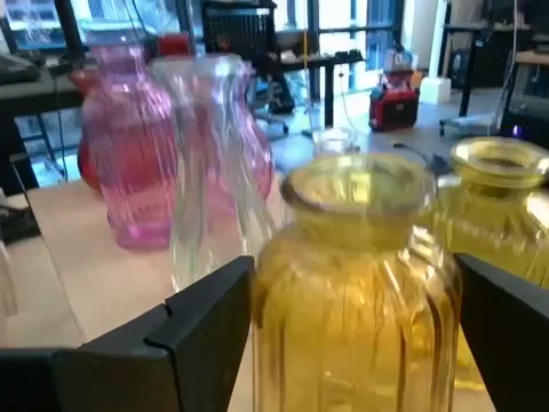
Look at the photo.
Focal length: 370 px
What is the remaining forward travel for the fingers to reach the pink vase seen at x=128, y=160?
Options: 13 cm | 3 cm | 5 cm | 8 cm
13 cm
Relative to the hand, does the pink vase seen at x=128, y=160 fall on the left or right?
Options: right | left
left
